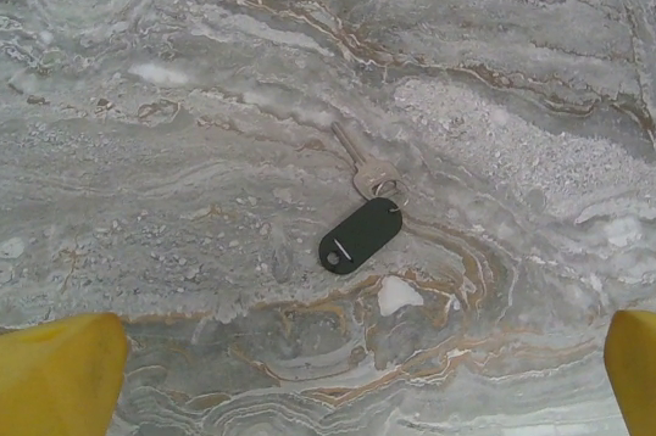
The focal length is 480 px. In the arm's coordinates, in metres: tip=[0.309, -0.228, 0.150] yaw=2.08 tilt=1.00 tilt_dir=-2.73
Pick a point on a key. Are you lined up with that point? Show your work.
Key: at (377, 178)
Going straight down, the gripper lands at: (319, 400)
Gap right in the image: about 0.027 m
Gap up in the image: about 0.108 m
Image right, in the arm's axes = (cos(yaw), sin(yaw)) = (cos(2.08), sin(2.08)) = (-0.487, 0.873)
Image up, in the arm's axes = (-sin(yaw), cos(yaw)) = (-0.873, -0.487)
Move = gap right * image right + gap up * image up = 0.027 * (-0.487, 0.873) + 0.108 * (-0.873, -0.487) = (-0.107, -0.029) m
Goal = tip + move = (0.309, -0.228) + (-0.107, -0.029) = (0.202, -0.257) m
Length of the move = sqrt((-0.107)^2 + (-0.029)^2) = 0.111 m
Lined up (within 0.02 m)? 0.111 >= 0.02, so no
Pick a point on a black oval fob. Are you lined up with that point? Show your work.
Black oval fob: at (373, 224)
Going straight down, the gripper lands at: (319, 400)
Gap right in the image: about 0.024 m
Gap up in the image: about 0.079 m
Image right, in the arm's axes = (cos(yaw), sin(yaw)) = (cos(2.08), sin(2.08)) = (-0.487, 0.873)
Image up, in the arm's axes = (-sin(yaw), cos(yaw)) = (-0.873, -0.487)
Move = gap right * image right + gap up * image up = 0.024 * (-0.487, 0.873) + 0.079 * (-0.873, -0.487) = (-0.081, -0.018) m
Goal = tip + move = (0.309, -0.228) + (-0.081, -0.018) = (0.228, -0.246) m
Length of the move = sqrt((-0.081)^2 + (-0.018)^2) = 0.083 m
Lined up (within 0.02 m)? 0.083 >= 0.02, so no
